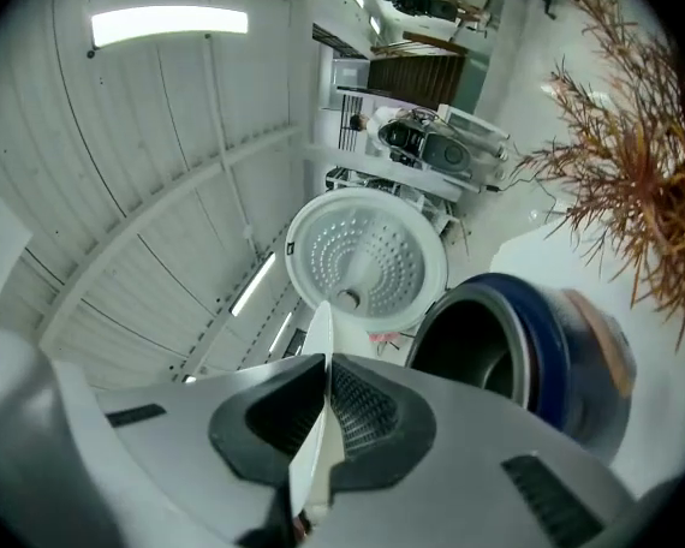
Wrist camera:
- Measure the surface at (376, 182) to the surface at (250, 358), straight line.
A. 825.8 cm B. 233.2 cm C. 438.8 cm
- C
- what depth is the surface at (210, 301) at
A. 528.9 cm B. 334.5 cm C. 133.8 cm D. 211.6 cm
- D
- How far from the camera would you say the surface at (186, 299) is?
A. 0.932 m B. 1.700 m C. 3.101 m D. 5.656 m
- B
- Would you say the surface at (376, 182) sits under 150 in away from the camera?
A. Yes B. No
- A
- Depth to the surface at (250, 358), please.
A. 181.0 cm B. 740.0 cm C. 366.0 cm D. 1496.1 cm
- C
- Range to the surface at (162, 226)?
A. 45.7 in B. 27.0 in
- A
